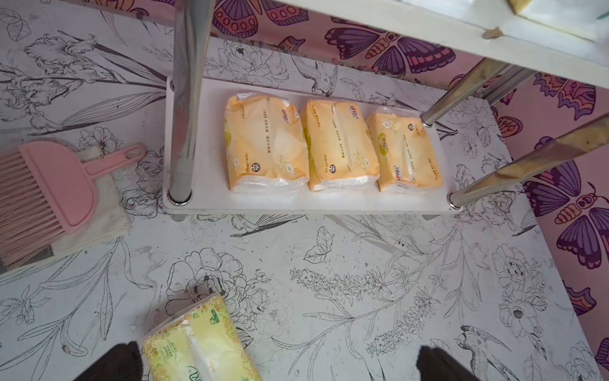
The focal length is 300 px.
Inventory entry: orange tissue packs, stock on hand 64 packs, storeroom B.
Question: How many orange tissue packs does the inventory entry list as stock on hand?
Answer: The entry lists 64 packs on hand.

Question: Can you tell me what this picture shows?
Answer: It shows a white rack with three orange packs on its lower shelf, standing on a floral-patterned surface near a pink brush and a yellow-green pack.

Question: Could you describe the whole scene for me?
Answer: A white shelf unit with shiny metal posts stands on a white surface printed with black line drawings of flowers, and three orange plastic-wrapped packs sit in a row on its lower level. A pink brush lies to the left, and a yellow-green pack is at the bottom between two dark gripper tips. Behind it all is a pink covering decorated with purple butterflies.

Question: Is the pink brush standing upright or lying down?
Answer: The pink brush is lying down.

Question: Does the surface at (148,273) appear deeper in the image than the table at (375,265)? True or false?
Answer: False.

